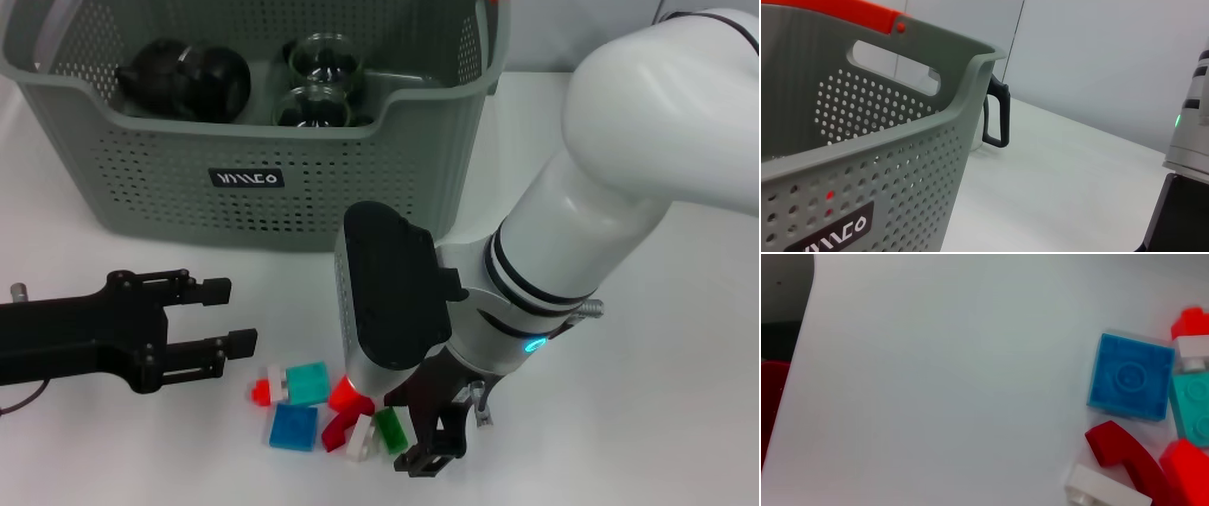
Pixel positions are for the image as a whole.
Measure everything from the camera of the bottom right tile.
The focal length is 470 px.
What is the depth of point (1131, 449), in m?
0.192
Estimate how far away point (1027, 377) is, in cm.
21.6
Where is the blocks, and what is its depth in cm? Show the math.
Position in the image: (1132, 374)
Opposite edges: (1093, 371), (1169, 383)
Span in pixels = √((1169 − 1093)² + (383 − 371)²) = 77 px
Real span ≈ 3.2 cm
Distance from the camera = focal length × real span / span in pixels = 470 × 3.2 / 77 = 19.5 cm
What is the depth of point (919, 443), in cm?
20.6
